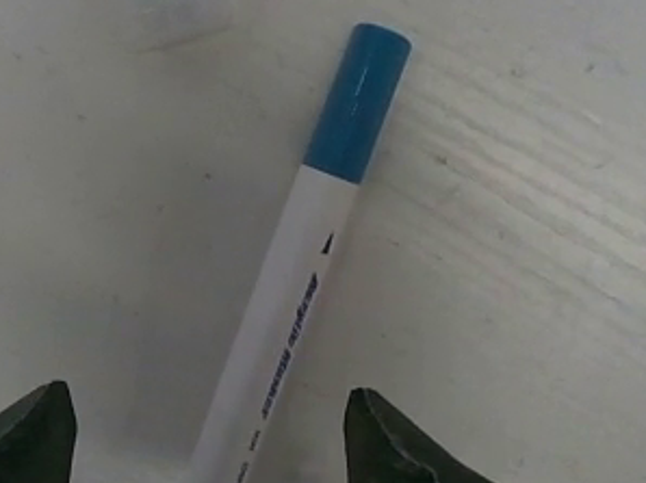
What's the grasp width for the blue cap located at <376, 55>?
0.012 m.

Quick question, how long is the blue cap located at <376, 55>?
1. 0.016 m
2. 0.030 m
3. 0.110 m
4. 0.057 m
2.

